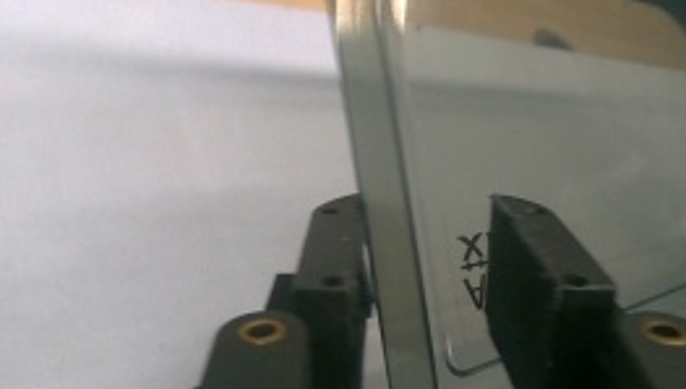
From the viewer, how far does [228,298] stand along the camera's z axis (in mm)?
124

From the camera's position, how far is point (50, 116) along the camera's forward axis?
129 mm

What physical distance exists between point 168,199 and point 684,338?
0.347 ft

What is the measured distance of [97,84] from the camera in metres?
0.139

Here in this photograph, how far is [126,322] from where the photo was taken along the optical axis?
0.111 metres

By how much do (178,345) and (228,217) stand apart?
34 millimetres

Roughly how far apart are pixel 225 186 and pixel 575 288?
0.091 meters

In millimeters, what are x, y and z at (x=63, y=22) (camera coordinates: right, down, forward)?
(-68, -42, 145)

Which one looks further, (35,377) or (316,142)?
(316,142)

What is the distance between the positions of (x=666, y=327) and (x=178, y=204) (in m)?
0.102

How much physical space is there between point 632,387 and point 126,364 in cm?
8.7

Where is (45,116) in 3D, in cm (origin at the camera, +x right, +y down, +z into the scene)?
(-6.5, -1.7, 12.8)

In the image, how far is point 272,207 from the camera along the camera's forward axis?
0.144 meters

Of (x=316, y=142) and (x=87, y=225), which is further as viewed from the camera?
(x=316, y=142)

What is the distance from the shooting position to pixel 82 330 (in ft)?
0.350

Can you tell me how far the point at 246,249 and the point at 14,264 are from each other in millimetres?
47

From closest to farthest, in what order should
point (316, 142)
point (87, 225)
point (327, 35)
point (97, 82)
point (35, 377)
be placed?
point (35, 377) → point (87, 225) → point (97, 82) → point (316, 142) → point (327, 35)

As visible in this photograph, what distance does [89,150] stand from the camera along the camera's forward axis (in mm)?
129

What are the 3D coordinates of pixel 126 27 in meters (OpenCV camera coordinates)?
(-0.056, -0.043, 0.154)

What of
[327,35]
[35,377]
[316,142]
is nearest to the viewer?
[35,377]

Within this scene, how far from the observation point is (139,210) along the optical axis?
0.415 feet

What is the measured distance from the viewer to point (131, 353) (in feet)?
0.356

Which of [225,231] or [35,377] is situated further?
[225,231]
